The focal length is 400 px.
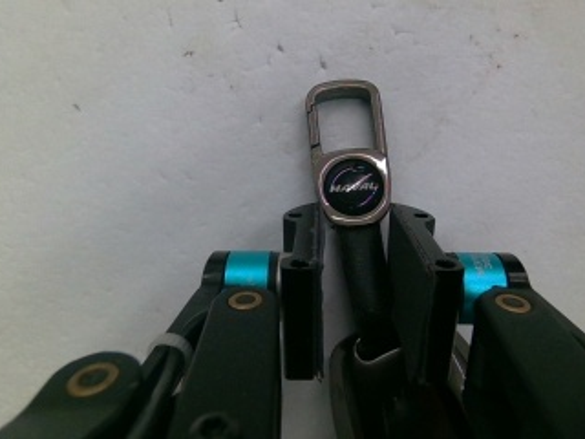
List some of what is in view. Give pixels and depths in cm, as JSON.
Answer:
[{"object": "keychain", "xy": [350, 187], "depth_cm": 9.2}]

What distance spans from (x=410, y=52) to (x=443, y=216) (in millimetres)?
52

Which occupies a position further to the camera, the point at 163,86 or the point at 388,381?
the point at 163,86

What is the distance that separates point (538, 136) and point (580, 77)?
0.93 inches

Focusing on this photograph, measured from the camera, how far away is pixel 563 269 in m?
0.107

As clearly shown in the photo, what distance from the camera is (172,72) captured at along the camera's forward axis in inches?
4.82

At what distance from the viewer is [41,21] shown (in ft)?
0.420

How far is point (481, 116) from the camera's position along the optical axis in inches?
4.52

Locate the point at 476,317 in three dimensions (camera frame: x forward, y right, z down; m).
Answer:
(0.067, 0.032, 0.017)

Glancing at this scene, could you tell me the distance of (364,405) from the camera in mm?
84

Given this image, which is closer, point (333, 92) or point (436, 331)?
point (436, 331)

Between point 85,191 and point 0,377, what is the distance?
0.055 m

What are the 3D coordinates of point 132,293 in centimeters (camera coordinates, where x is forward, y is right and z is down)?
(11.3, -4.4, 2.1)

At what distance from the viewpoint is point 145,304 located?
0.112 m

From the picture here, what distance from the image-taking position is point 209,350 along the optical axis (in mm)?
58

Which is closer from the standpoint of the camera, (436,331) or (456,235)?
(436,331)

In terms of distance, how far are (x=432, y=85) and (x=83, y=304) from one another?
11.9 cm

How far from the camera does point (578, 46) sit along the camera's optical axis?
11.7 centimetres
